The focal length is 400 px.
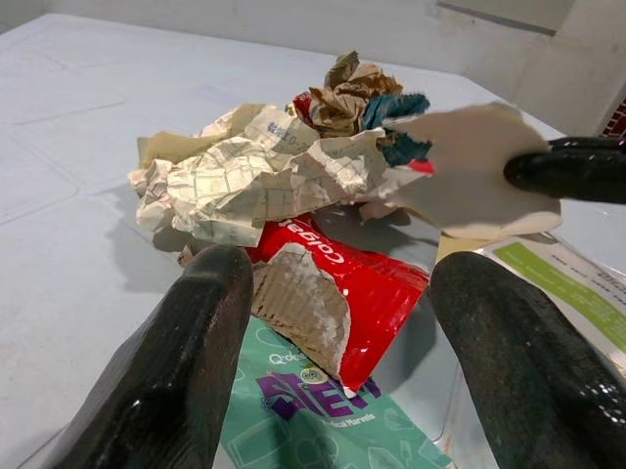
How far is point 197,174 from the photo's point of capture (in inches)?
7.74

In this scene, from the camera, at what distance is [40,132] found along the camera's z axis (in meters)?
0.29

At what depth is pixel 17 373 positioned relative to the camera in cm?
13.9

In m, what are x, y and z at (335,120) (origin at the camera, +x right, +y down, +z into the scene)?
(0.013, -0.066, 0.231)

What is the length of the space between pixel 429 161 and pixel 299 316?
12.6 cm

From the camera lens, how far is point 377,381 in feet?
0.54

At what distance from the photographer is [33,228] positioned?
202 millimetres

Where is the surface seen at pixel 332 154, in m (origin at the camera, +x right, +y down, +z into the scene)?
(0.009, -0.040, 0.200)

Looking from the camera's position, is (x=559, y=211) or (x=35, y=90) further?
(x=35, y=90)

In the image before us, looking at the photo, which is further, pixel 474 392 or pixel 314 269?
pixel 314 269

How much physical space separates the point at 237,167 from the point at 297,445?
0.13 m

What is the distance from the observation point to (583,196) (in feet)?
0.66

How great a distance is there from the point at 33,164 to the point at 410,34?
0.80 meters

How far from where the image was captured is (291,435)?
124 mm

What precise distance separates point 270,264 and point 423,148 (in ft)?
0.38

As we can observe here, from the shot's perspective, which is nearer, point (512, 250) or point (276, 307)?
point (276, 307)

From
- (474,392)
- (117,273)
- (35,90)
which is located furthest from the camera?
(35,90)

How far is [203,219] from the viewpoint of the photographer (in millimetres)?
171

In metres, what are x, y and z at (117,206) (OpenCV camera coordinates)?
(-0.114, -0.016, 0.230)

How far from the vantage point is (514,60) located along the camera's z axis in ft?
2.83

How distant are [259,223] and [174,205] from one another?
0.04m

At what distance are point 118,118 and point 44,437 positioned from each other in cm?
27.2

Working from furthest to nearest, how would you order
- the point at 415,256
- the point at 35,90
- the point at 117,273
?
the point at 35,90 → the point at 415,256 → the point at 117,273
